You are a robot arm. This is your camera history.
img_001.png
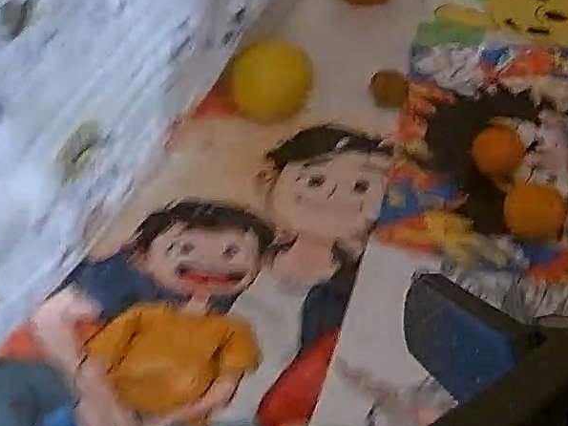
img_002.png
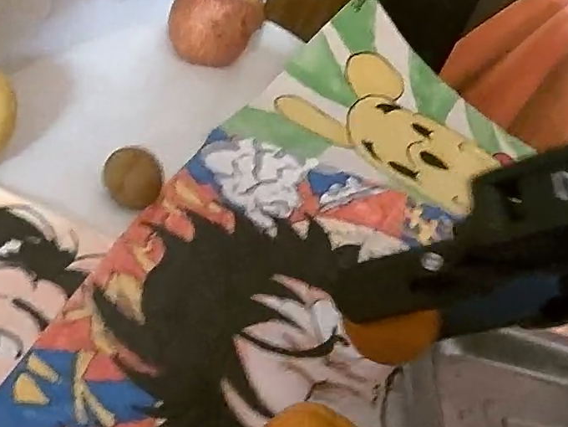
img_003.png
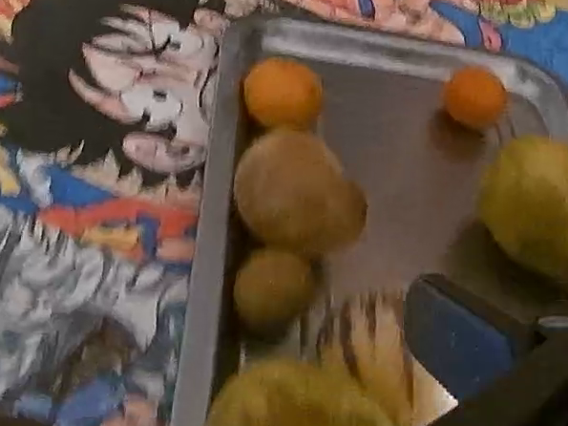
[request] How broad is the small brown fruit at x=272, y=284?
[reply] roughly 1.2 inches
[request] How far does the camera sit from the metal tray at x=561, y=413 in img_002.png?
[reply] roughly 10.8 inches
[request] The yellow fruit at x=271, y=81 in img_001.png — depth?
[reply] roughly 18.4 inches
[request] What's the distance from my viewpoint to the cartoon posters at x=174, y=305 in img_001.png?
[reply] roughly 13.4 inches
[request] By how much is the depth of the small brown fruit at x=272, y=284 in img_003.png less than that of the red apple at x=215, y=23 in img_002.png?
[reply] 6.2 inches
